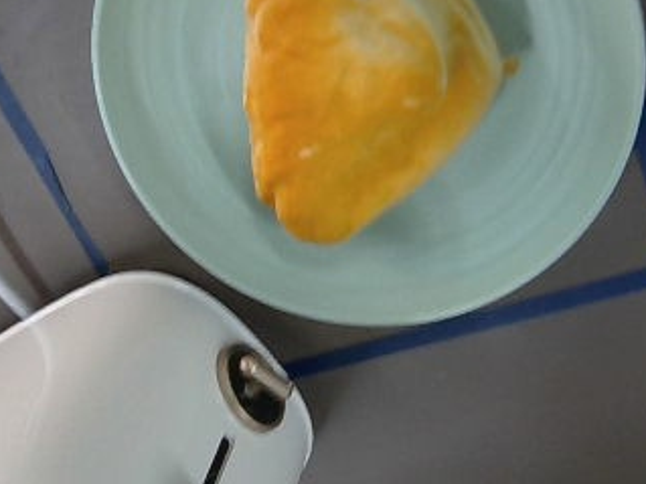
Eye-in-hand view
The distance from the camera to pixel [183, 454] is 13.9 inches.
distance from pixel [594, 373] to pixel [264, 288] is roughly 5.8 inches
For pixel [594, 373] versus pixel [318, 77], closer to the camera is pixel [318, 77].
